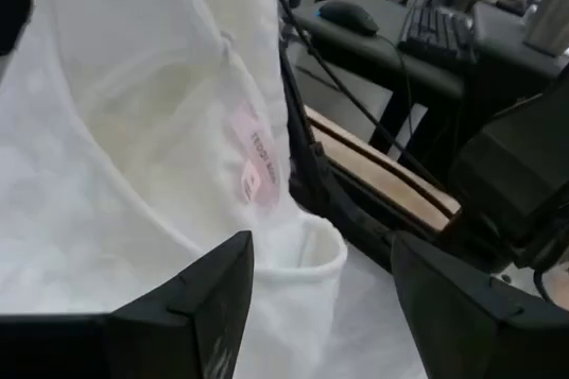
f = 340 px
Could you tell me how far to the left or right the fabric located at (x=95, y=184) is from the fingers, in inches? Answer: 3.6 inches to the left
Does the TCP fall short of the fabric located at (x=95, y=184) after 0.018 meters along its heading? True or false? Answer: true
